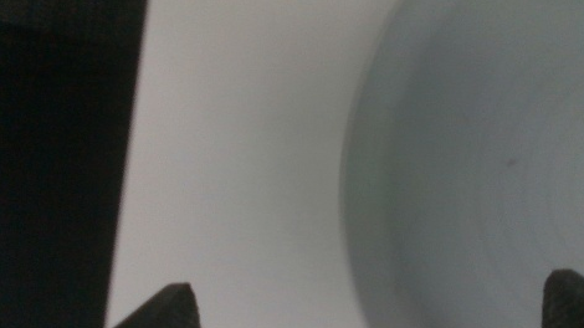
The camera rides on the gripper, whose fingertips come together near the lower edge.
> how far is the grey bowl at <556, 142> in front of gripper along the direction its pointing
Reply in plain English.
6.7 centimetres in the pointing direction.
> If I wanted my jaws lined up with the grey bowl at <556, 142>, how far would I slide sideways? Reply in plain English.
5.8 centimetres right or so.
